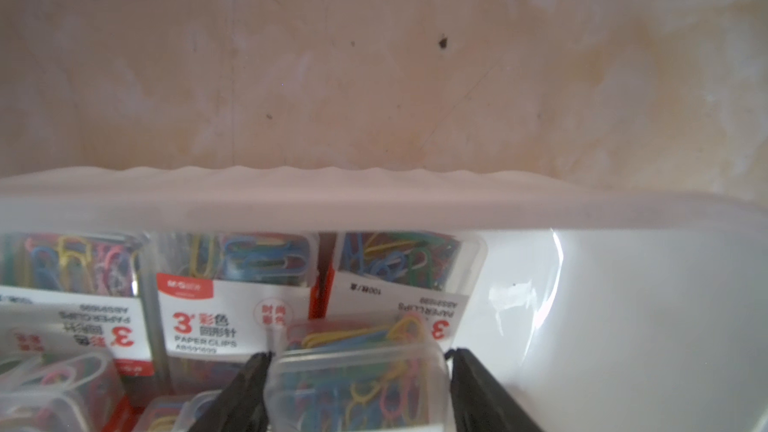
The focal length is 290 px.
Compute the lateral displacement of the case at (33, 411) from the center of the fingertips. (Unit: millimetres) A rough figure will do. Left by 91 millimeters
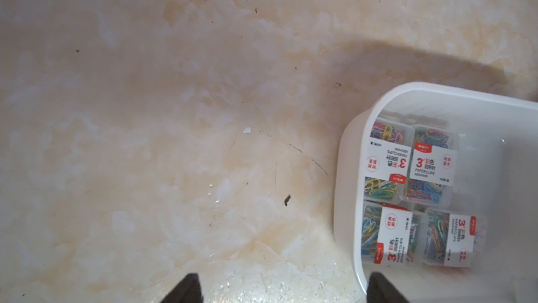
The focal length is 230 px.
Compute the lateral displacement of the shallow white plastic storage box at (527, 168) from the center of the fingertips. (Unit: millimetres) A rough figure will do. Right by 281 millimeters
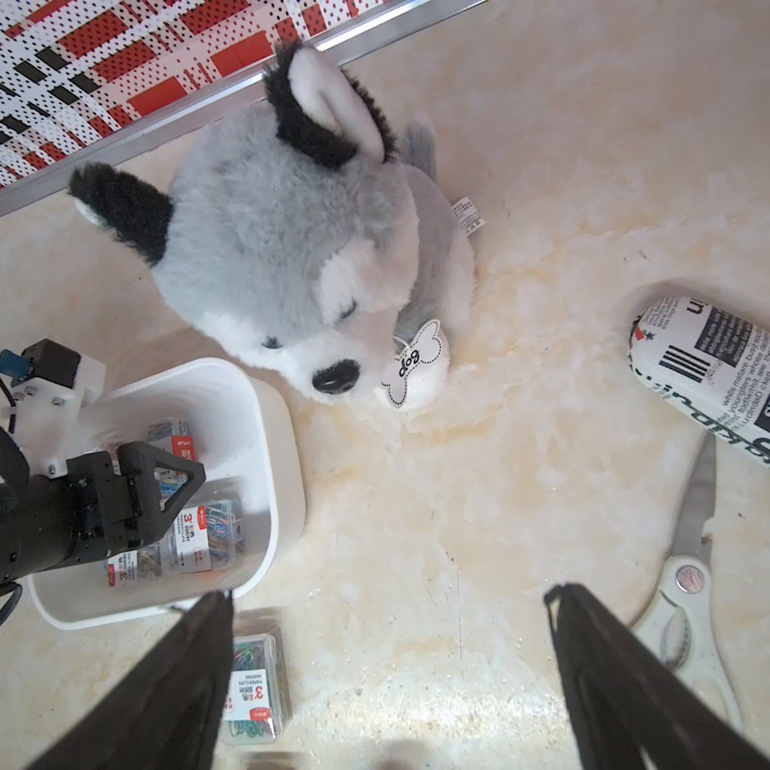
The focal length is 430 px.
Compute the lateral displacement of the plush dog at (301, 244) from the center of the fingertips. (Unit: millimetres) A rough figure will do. Left by 32 millimeters
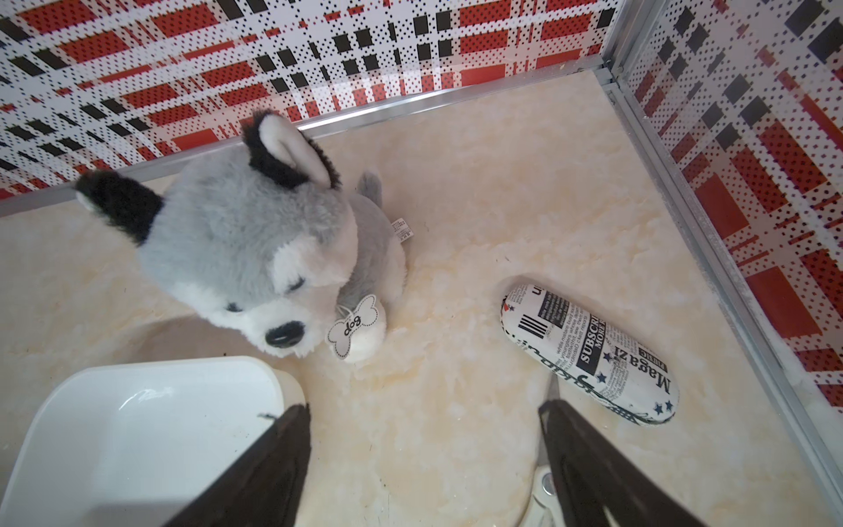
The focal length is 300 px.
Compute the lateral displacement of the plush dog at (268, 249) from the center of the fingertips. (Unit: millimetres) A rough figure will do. Left by 80 millimeters
